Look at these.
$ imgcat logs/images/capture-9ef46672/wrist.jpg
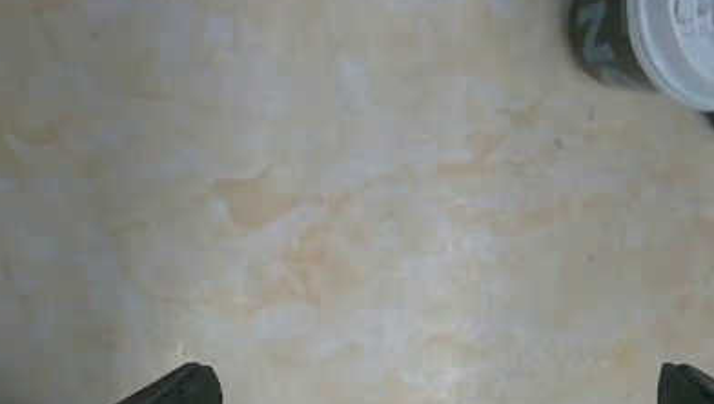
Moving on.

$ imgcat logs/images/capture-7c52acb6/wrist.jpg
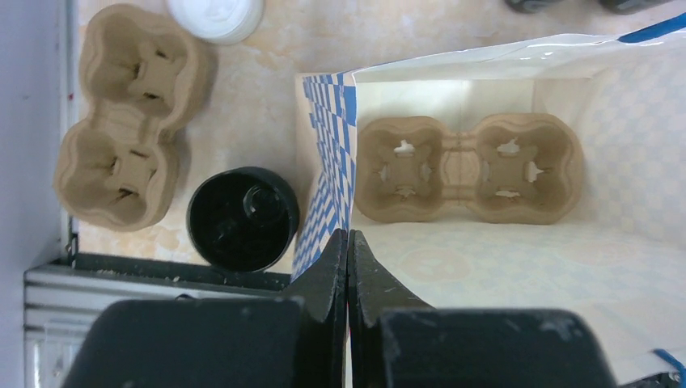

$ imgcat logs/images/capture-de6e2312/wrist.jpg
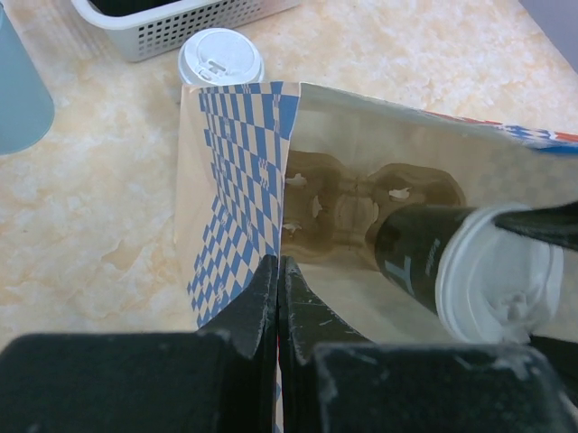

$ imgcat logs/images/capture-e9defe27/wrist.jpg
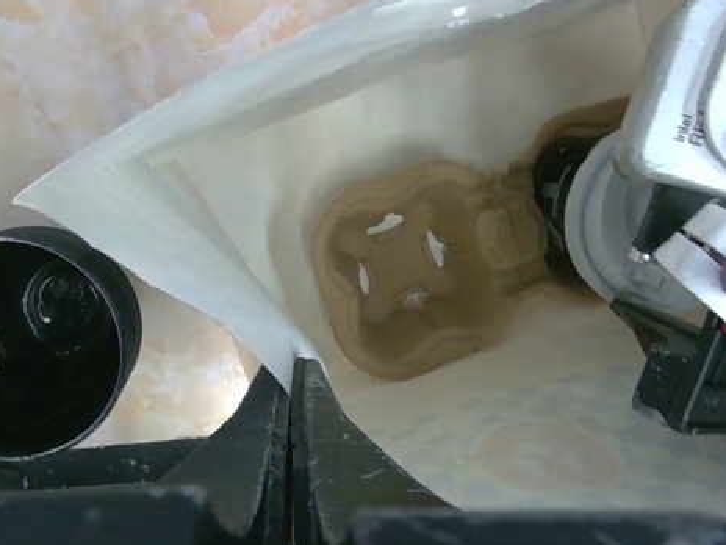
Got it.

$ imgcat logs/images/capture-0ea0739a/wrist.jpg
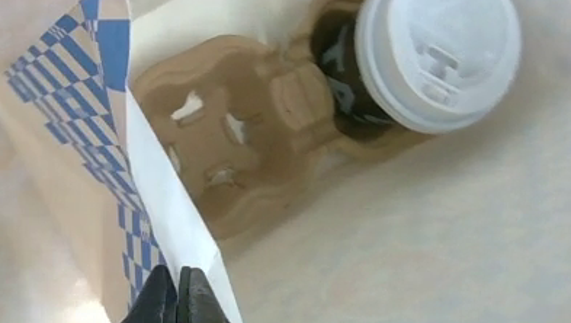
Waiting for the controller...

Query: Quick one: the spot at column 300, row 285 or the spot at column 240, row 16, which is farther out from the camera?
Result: The spot at column 240, row 16
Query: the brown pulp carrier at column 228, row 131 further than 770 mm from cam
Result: No
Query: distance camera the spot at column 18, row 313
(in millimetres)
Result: Approx. 362 mm
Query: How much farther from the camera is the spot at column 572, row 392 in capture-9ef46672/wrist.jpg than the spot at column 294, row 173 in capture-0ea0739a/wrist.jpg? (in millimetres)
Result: 98 mm
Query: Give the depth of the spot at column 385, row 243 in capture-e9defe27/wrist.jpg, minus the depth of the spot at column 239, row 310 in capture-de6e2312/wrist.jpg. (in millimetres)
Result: 283 mm
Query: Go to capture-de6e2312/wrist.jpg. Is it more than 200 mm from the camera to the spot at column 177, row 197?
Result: Yes
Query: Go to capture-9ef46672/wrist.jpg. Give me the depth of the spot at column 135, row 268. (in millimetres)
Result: Approx. 384 mm
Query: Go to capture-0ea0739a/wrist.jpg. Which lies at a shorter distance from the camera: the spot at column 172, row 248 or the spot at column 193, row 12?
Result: The spot at column 172, row 248
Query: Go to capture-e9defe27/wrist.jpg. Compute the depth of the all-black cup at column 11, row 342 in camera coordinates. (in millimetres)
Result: Approx. 311 mm
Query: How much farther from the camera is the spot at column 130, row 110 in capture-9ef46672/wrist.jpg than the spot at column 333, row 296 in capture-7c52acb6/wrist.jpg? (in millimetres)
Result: 298 mm
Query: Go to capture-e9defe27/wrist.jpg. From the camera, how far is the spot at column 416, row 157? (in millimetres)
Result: Approx. 385 mm
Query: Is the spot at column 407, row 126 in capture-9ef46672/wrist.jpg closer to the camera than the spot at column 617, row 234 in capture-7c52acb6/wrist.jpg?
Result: No
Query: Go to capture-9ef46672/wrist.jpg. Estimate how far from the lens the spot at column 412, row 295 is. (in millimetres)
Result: Approx. 416 mm
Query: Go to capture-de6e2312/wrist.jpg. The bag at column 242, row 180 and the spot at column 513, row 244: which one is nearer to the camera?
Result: The bag at column 242, row 180
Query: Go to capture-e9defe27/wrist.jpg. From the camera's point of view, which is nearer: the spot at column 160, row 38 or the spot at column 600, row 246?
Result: The spot at column 600, row 246
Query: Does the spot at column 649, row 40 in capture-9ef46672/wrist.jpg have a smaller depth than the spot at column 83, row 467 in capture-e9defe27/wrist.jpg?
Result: Yes
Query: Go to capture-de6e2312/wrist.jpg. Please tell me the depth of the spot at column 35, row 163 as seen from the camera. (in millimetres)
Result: Approx. 419 mm
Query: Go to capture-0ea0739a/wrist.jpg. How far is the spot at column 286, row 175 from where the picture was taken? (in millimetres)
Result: Approx. 346 mm
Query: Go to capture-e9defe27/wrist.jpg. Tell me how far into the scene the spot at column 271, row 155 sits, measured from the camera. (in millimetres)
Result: Approx. 367 mm
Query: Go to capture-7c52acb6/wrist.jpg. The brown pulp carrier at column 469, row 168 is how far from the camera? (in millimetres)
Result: Approx. 350 mm
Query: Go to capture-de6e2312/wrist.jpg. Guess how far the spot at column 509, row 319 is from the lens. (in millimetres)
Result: Approx. 225 mm
